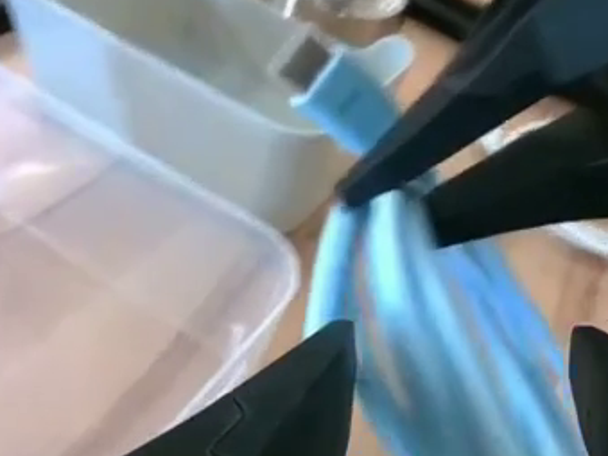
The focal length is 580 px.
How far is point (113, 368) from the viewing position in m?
0.27

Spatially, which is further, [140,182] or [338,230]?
[140,182]

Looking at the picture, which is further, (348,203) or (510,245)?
(510,245)

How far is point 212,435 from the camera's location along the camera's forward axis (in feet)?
0.22

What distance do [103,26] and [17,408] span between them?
0.24 meters

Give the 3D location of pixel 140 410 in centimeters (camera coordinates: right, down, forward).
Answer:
(-6.8, 7.7, 25.9)

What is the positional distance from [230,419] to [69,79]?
11.97 inches

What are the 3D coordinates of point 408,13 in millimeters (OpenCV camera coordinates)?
(102, -208, 562)

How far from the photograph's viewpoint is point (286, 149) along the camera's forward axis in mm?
282

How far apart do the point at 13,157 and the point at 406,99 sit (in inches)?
10.67

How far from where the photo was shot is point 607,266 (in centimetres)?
37.2

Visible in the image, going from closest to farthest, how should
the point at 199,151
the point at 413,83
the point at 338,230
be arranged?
the point at 338,230 < the point at 199,151 < the point at 413,83

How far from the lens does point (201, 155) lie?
312 millimetres

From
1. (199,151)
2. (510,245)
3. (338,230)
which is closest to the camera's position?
(338,230)

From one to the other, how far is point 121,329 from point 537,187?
21.7 centimetres

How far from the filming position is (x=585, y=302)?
1.131 ft

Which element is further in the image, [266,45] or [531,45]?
[266,45]

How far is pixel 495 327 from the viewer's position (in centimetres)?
12.4

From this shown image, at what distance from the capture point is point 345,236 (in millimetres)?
132

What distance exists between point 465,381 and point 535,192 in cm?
4.5

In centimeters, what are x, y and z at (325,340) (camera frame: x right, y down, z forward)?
(0.4, 1.9, 9.8)

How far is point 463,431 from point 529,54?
0.08 metres

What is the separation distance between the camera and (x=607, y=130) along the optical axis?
0.13 meters
